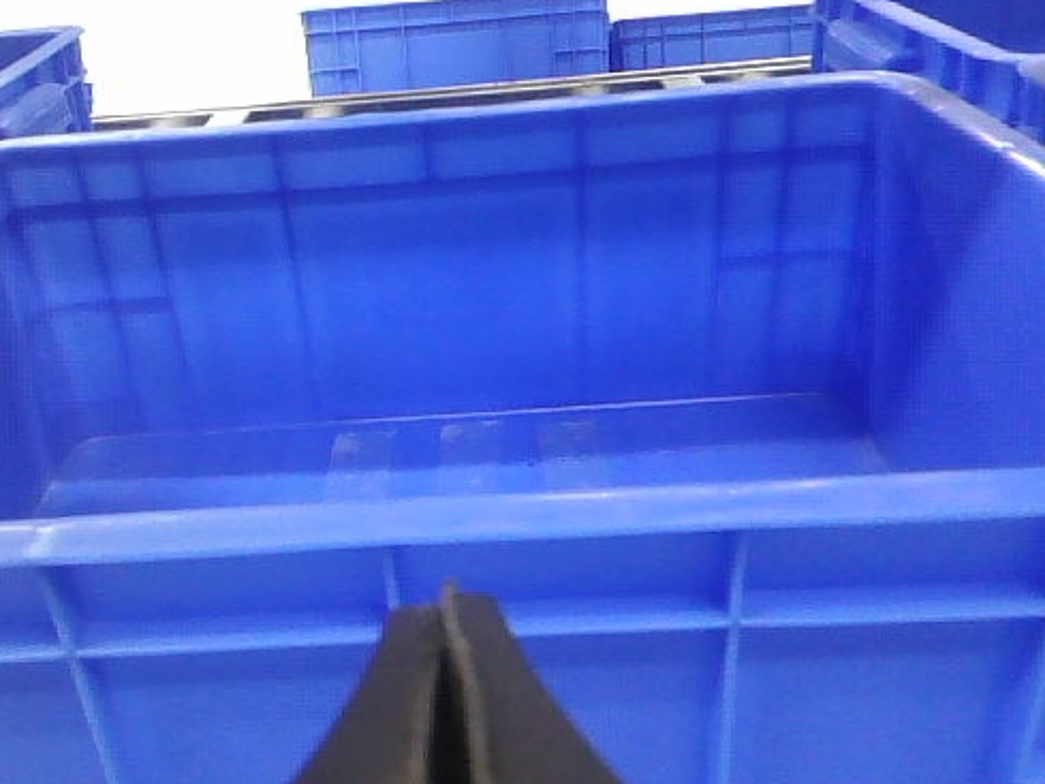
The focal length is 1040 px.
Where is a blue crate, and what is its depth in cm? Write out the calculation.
Pixel: (383, 48)
Edge pixels: (309, 54), (607, 29)
Apparent span = sqrt((607 - 309)**2 + (54 - 29)**2) = 299 px
True span ~ 39.5 cm
Depth = focal length * true span / apparent span = 1040 * 39.5 / 299 = 137.4 cm
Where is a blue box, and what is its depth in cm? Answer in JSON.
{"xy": [674, 41], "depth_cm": 162.9}
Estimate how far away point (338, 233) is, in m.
0.490
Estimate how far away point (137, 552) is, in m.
0.192
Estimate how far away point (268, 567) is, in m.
0.201
